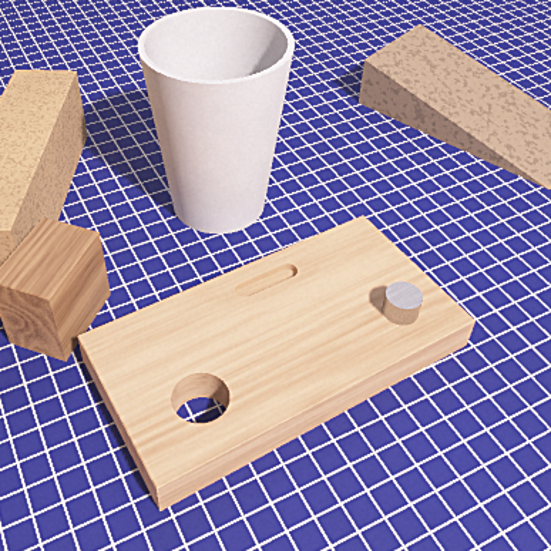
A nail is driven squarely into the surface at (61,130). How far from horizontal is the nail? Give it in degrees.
0

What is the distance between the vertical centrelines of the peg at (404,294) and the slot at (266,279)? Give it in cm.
6.3

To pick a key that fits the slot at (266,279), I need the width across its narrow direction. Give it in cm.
0.9

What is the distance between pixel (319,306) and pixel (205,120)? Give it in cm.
10.0

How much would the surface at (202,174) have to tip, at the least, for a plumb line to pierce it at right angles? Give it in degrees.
84

